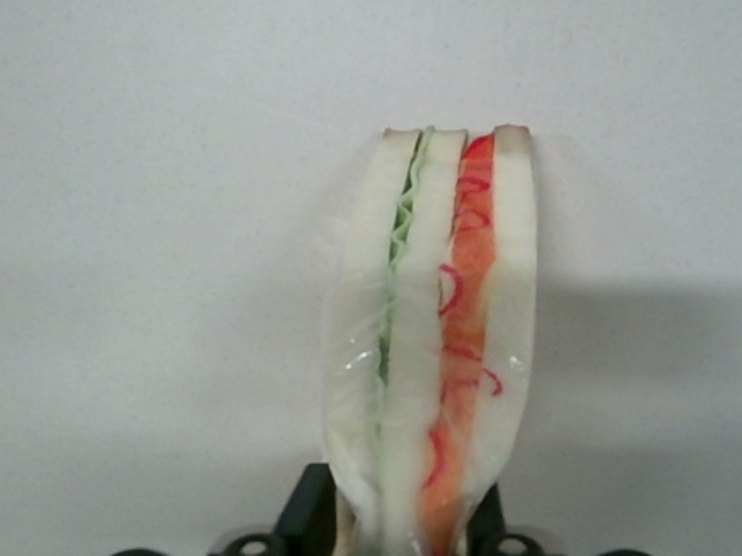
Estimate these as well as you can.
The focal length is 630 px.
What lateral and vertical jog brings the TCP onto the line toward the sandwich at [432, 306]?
Right: 0.8 cm, up: 5.3 cm.
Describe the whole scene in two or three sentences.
A wrapped sandwich of white bread, with a green layer and an orange filling with red strands, is held between black gripper fingers at the bottom of the view. Behind it is a plain, pale grey surface with soft shadows.
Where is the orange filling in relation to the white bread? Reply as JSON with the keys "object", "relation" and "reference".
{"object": "orange filling", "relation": "between", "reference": "slices of white bread"}
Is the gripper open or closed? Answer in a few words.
Closed on an object
